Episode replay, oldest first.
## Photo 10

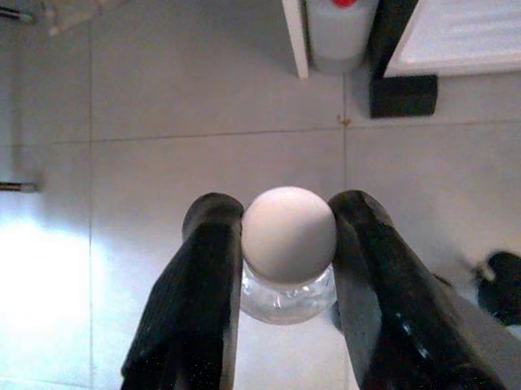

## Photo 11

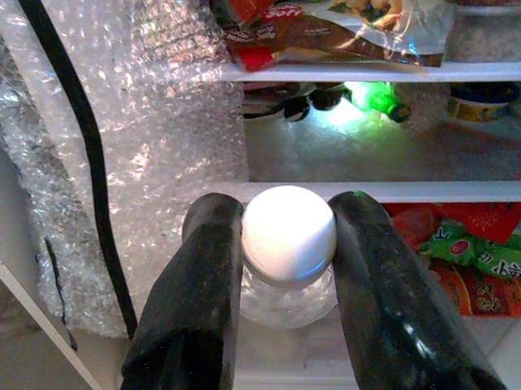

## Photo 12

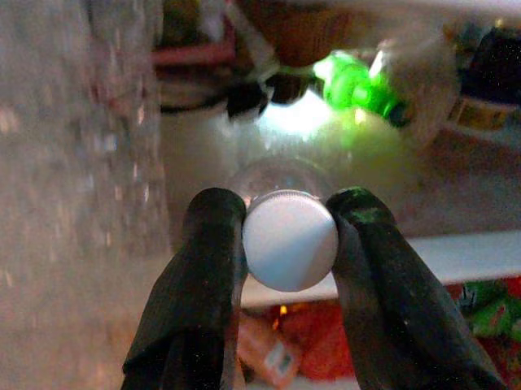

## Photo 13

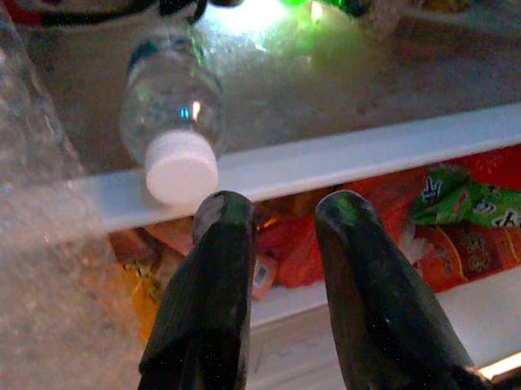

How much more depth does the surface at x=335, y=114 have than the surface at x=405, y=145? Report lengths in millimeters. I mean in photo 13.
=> Looks like 39 millimeters.
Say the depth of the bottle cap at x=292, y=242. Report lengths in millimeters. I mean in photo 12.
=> It's roughly 88 millimeters from the lens.
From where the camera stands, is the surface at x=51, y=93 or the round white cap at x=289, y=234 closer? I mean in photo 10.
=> The nearer one is the round white cap at x=289, y=234.
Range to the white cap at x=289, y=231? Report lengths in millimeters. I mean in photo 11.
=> Roughly 85 millimeters from the viewpoint.
